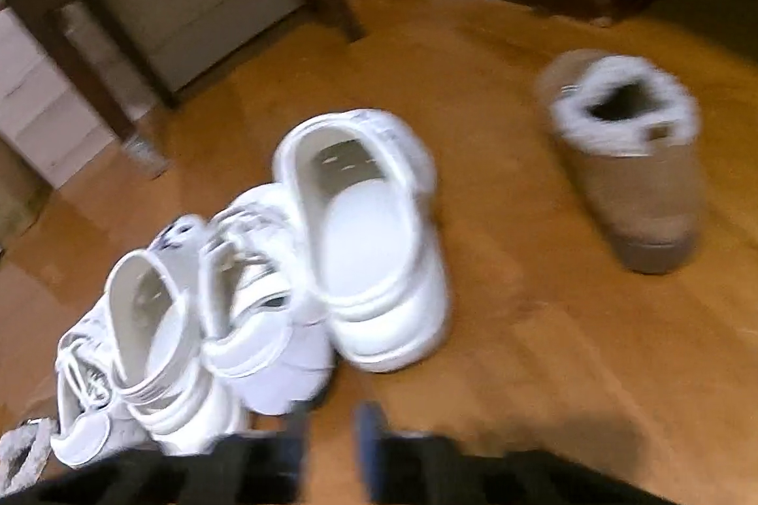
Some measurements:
[INFO] gripper opening for the white sneaker at (359, 176): 8.5cm
